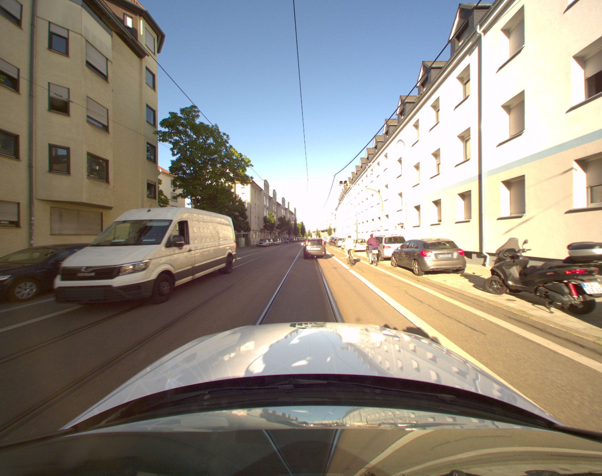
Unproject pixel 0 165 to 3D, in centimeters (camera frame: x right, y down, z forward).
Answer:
(-1159, -269, 858)

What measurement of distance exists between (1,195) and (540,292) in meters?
17.2

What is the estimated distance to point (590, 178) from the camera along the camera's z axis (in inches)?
262

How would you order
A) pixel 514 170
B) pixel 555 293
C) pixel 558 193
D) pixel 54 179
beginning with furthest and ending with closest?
pixel 54 179
pixel 514 170
pixel 558 193
pixel 555 293

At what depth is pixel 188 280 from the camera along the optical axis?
6589mm

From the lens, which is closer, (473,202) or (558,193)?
(558,193)

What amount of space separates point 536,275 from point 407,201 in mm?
14487

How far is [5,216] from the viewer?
8.77m

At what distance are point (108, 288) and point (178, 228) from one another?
2.08m

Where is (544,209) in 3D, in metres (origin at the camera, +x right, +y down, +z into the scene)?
(8.15, -0.90, 7.66)

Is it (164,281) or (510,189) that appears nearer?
(164,281)

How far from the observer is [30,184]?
375 inches

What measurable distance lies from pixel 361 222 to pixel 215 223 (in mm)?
28251

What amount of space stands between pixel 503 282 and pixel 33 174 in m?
17.4

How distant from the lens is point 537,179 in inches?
311

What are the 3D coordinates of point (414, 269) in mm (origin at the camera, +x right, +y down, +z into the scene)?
(4514, 1358, 9317)

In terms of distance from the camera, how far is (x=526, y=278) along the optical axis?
16.8ft

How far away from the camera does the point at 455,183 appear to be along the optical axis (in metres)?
12.3

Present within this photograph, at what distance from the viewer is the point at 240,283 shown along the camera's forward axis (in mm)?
7716

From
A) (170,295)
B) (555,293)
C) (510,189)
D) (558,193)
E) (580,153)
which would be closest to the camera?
(555,293)

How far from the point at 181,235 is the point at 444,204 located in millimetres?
13718

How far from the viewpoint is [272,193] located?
64359mm

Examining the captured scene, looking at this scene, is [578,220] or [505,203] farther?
[505,203]
